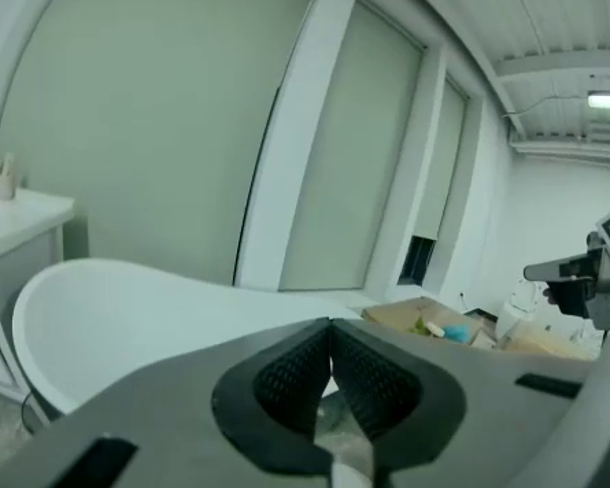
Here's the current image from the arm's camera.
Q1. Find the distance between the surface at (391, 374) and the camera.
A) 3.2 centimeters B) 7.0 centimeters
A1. B

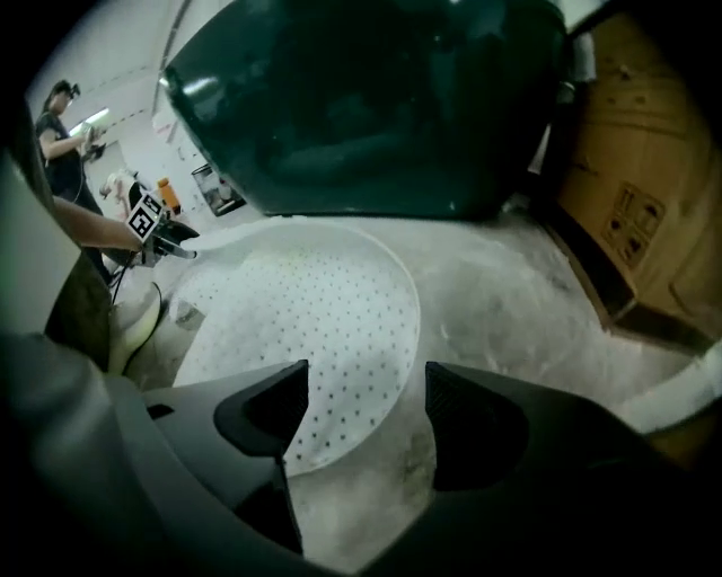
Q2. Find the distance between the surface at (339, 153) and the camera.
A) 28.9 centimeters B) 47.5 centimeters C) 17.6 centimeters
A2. A

